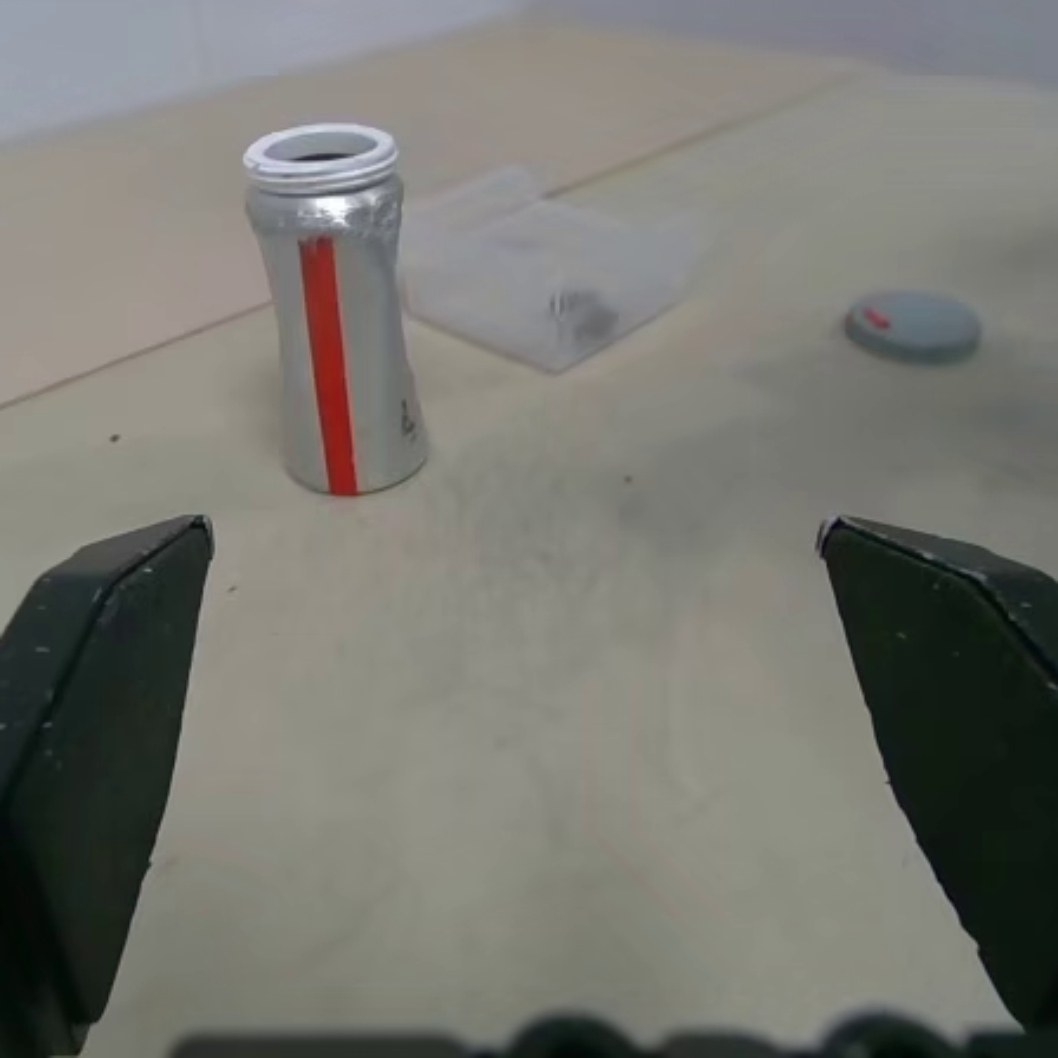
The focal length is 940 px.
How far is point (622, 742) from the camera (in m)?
0.210
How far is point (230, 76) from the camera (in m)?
0.762
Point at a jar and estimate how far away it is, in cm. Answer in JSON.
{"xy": [334, 315], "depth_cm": 26.8}
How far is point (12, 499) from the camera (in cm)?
30.0
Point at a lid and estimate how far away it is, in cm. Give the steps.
Position in the image: (915, 319)
Edges: (844, 321), (980, 332)
Size in the image = √((980 − 844)² + (332 − 321)²) = 136 px
True size ≈ 5.0 cm
Distance = focal length × true size / size in the image = 940 × 5.0 / 136 = 34.6 cm
